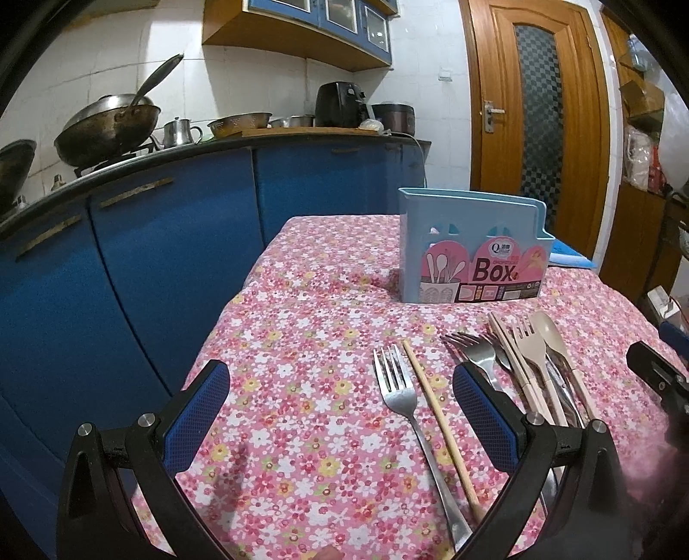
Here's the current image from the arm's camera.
Give the pixel coordinates of a light blue utensil box. Return JSON.
=> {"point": [470, 250]}
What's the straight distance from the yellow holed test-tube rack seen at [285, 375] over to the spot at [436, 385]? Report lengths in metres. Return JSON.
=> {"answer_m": null}
Estimate the camera's range to the spot at [349, 482]. Report lengths in metres. Return JSON.
=> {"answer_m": 0.117}
Locate the beige spoon with one point. Return JSON.
=> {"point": [555, 340]}
I want to know how far the metal fork seen at [403, 401] is from the camera. Report lengths in metres. Return JSON.
=> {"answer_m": 0.165}
